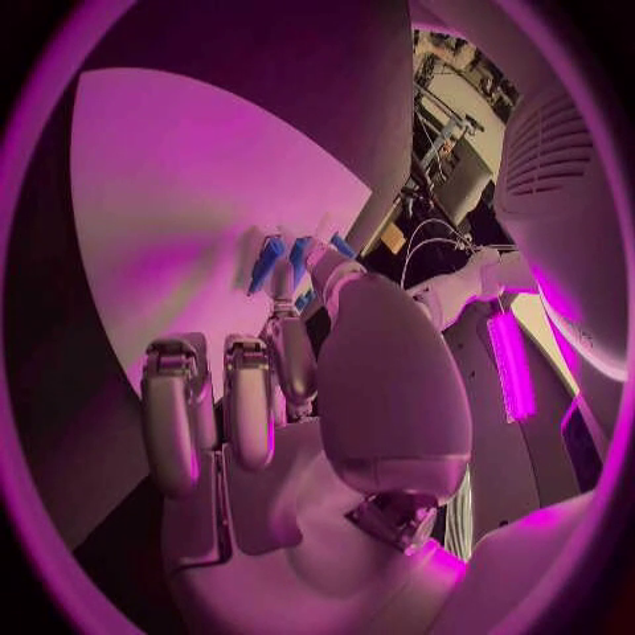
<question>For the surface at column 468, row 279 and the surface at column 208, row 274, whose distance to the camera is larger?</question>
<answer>The surface at column 468, row 279, I'd say.</answer>
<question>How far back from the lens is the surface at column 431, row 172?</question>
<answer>About 104 cm from the camera.</answer>
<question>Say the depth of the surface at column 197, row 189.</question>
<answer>Somewhere near 7 cm.</answer>
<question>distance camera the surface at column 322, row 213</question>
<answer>Roughly 20 cm from the viewpoint.</answer>
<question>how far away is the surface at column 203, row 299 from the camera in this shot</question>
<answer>Depth: 13 cm.</answer>
